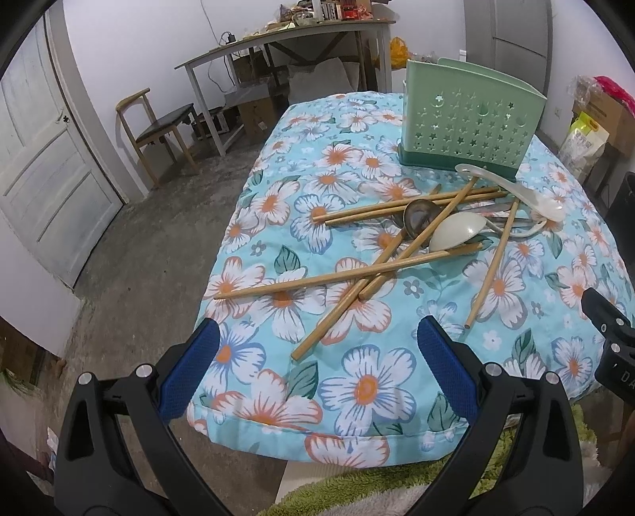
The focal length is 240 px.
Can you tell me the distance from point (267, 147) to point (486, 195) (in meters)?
0.34

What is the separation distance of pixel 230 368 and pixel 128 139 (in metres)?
1.75

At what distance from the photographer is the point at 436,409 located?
0.394 feet

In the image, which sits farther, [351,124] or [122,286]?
[122,286]

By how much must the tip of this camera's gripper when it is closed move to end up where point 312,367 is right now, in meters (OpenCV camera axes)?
(-0.005, 0.043, 0.023)

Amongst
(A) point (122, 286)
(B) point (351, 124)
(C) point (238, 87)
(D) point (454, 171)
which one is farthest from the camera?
(C) point (238, 87)

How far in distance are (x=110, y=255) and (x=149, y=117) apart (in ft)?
3.31

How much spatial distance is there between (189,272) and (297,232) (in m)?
0.84

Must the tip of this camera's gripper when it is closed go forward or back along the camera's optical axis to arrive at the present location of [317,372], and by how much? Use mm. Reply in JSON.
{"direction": "forward", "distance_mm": 20}

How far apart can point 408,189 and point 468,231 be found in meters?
0.10

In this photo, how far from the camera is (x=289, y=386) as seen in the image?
0.15 meters

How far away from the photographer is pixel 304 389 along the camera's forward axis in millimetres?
143

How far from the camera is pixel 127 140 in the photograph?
1108 millimetres

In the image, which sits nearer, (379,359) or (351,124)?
(379,359)

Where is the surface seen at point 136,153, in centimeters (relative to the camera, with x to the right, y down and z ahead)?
(-124.9, -68.2, 121.2)

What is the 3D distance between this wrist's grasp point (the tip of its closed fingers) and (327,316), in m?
0.04

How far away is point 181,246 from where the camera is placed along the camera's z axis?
990mm

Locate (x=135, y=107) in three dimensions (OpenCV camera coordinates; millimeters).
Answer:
(-1269, -1006, 1085)

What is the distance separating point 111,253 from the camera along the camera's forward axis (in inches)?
42.61

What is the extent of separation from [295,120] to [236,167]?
1036mm

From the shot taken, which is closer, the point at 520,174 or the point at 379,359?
the point at 379,359

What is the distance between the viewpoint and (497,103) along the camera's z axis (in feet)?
0.60

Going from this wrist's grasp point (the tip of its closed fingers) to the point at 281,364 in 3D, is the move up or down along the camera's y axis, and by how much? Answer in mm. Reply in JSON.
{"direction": "down", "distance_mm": 43}

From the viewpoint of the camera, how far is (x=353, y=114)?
14.52 inches

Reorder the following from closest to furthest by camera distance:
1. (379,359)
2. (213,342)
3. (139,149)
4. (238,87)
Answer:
(213,342) < (379,359) < (139,149) < (238,87)

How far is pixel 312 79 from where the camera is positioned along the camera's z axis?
51.34 inches

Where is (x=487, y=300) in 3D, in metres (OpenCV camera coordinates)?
(0.135, 0.038, 0.161)
